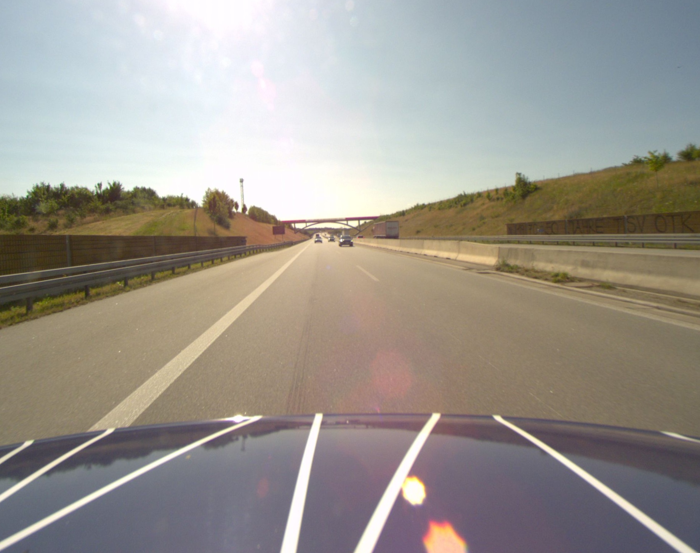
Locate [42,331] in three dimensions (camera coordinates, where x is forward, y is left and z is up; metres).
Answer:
(6.28, 5.94, -1.07)

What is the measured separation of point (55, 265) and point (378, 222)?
223 ft

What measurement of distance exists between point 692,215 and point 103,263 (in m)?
31.6

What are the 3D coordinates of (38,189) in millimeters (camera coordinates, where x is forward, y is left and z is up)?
(51807, 51954, 14305)

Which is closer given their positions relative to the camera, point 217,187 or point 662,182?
point 662,182

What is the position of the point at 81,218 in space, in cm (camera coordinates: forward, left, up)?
(4629, 3919, 833)

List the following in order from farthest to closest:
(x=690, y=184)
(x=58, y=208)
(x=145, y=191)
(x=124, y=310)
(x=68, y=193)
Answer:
(x=145, y=191)
(x=68, y=193)
(x=58, y=208)
(x=690, y=184)
(x=124, y=310)

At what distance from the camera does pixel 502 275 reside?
41.3ft

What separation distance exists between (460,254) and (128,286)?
15.2 meters

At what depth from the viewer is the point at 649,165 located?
43.1 metres

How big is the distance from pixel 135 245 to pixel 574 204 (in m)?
46.6

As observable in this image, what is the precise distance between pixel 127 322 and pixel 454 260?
15430 millimetres

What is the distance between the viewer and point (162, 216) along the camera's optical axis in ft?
177

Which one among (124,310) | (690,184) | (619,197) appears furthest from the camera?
(619,197)

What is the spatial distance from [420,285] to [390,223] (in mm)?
55790

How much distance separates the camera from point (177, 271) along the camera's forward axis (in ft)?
56.0

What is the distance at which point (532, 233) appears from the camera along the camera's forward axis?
38.0 metres

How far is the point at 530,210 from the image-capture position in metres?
51.5

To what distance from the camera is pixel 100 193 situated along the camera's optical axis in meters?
59.2

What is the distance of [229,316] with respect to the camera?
7.42m

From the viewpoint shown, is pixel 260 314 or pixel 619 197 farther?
pixel 619 197

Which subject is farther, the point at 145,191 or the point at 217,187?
the point at 145,191

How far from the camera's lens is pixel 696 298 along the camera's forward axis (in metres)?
7.23
